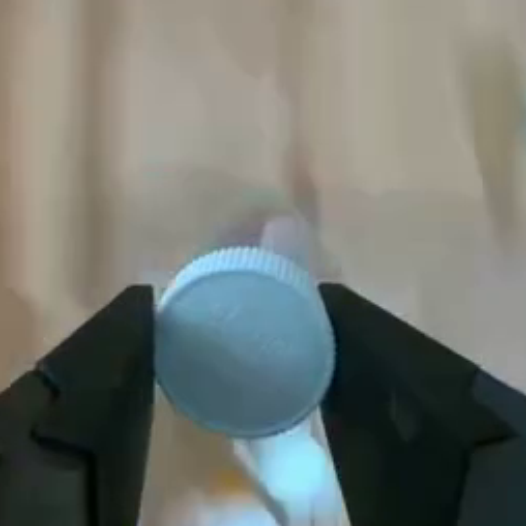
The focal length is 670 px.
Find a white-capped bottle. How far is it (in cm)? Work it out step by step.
Location: (243, 340)
Edge pixels: (244, 247), (244, 437)
Size in the image = 437 − 247 = 190 px
Actual size ≈ 2.7 cm
Depth = focal length × actual size ÷ size in the image = 670 × 2.7 ÷ 190 = 9.5 cm
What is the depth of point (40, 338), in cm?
31.6
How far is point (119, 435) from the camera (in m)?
0.072
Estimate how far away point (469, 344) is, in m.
0.314
